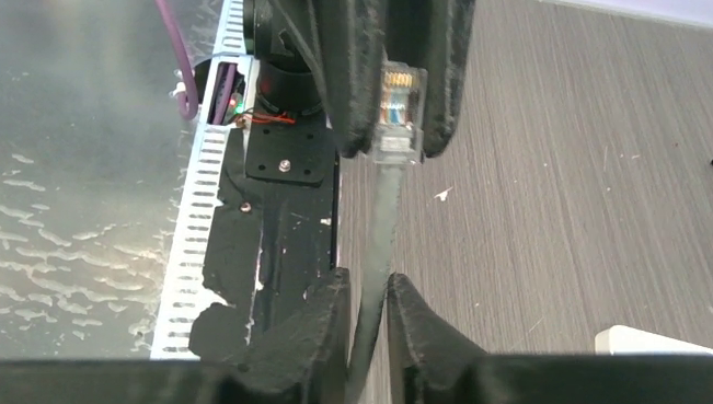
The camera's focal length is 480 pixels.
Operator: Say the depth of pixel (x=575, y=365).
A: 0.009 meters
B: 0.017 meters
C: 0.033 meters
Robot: C
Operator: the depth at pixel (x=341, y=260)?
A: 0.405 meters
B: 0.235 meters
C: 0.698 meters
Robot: A
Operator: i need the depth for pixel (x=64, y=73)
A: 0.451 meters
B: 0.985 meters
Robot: A
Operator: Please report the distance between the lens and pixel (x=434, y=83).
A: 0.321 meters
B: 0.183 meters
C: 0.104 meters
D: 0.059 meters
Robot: C
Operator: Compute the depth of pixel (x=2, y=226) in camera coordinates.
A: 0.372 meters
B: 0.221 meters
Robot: A
